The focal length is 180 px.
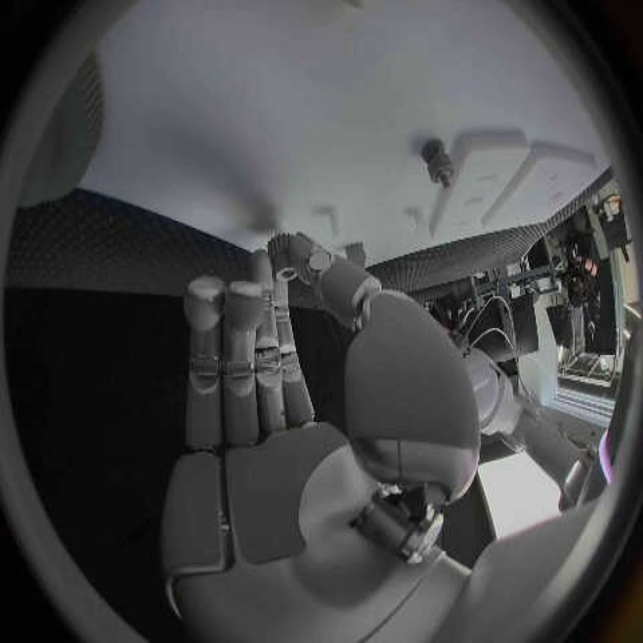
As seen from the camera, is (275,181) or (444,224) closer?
(275,181)

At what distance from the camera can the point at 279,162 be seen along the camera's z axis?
0.242 feet

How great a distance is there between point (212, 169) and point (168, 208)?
3.6cm

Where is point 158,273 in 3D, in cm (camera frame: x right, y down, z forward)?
(-15.1, -3.6, 13.1)

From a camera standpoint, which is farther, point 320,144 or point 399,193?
point 399,193

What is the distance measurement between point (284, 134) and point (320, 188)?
39mm

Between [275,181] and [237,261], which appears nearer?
[275,181]

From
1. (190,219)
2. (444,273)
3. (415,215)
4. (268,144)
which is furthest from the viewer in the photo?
(444,273)

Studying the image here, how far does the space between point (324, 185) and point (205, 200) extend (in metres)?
0.069

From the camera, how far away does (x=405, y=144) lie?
6.9cm

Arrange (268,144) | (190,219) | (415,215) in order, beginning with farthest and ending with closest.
(415,215) → (190,219) → (268,144)

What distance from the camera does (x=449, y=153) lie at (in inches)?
2.72

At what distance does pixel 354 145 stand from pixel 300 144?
1.02 inches

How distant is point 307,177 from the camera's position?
8.7 cm

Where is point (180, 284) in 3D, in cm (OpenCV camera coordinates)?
(-15.3, -3.3, 16.8)

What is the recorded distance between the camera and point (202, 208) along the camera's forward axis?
8.5 centimetres

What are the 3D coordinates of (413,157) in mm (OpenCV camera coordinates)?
(54, -73, 76)

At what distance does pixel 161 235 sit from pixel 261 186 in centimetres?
7.8

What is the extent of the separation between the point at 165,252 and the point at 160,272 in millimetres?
37

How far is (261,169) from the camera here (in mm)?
75

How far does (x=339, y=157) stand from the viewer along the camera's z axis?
3.02 inches

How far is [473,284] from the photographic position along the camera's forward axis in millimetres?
831

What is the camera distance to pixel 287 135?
0.061 m
